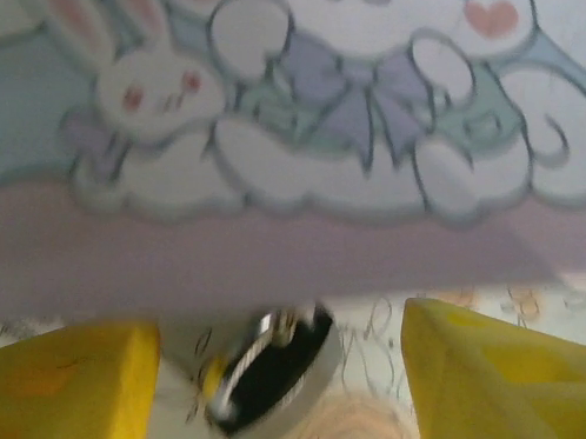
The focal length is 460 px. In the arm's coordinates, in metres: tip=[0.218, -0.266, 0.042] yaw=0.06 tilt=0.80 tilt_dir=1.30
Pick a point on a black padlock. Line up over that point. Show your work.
Black padlock: pixel (271, 374)
Going straight down, the gripper lands at: (281, 325)
Offset right in the picture ≈ -0.003 m
Offset up in the picture ≈ -0.010 m
Picture right, in the arm's axes = (cos(yaw), sin(yaw)) = (cos(0.06), sin(0.06)) = (0.998, 0.060)
Picture up, in the arm's axes = (-sin(yaw), cos(yaw)) = (-0.060, 0.998)
Move = offset right × picture right + offset up × picture up = -0.003 × (0.998, 0.060) + (-0.010) × (-0.060, 0.998) = (-0.002, -0.010) m
Goal = tip + move = (0.218, -0.266) + (-0.002, -0.010) = (0.216, -0.276) m
Length of the move = √((-0.002)² + (-0.010)²) = 0.010 m
Lined up to begin with (within 0.02 m)? 0.010 < 0.02, so yes
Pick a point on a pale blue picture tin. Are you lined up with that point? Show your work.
Pale blue picture tin: pixel (280, 62)
Going straight down, the gripper lands at: (281, 325)
Offset right in the picture ≈ -0.015 m
Offset up in the picture ≈ 0.032 m
Picture right, in the arm's axes = (cos(yaw), sin(yaw)) = (cos(0.06), sin(0.06)) = (0.998, 0.060)
Picture up, in the arm's axes = (-sin(yaw), cos(yaw)) = (-0.060, 0.998)
Move = offset right × picture right + offset up × picture up = -0.015 × (0.998, 0.060) + 0.032 × (-0.060, 0.998) = (-0.017, 0.031) m
Goal = tip + move = (0.218, -0.266) + (-0.017, 0.031) = (0.201, -0.235) m
Length of the move = √((-0.017)² + 0.031²) = 0.035 m
Lined up (within 0.02 m)? 0.035 ≥ 0.02, so no
